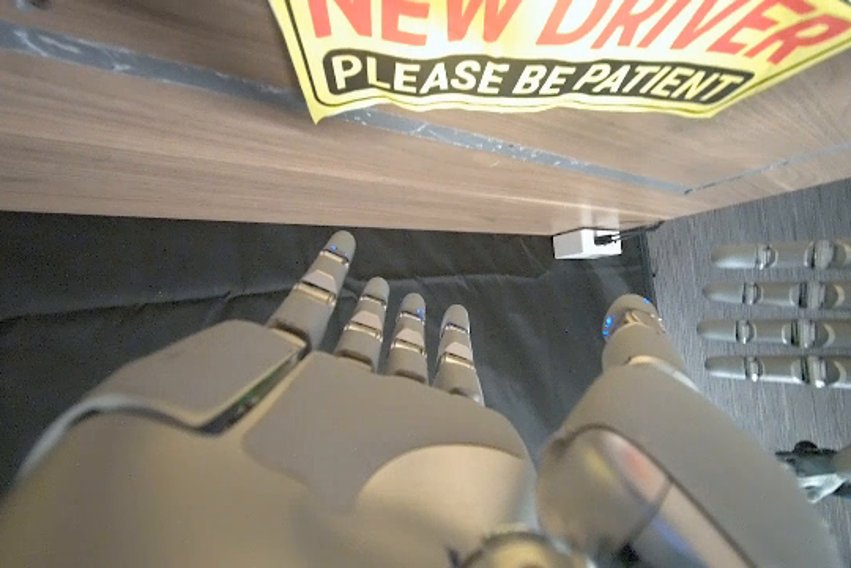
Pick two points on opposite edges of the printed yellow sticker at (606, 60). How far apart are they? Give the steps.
Physical span ~ 27.0 cm
Edge pixels: (293, 60), (820, 60)
Apparent span = 820 - 293 = 527 px
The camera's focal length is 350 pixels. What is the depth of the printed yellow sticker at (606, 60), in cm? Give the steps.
Depth = focal length * physical span / apparent span = 350 * 27.0 / 527 = 17.9 cm
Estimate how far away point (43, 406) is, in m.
0.315
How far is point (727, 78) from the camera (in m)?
0.200
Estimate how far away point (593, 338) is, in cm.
76.0
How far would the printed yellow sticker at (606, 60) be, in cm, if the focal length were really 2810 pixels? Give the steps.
Depth = focal length * physical span / apparent span = 2810 * 27.0 / 527 = 144.0 cm
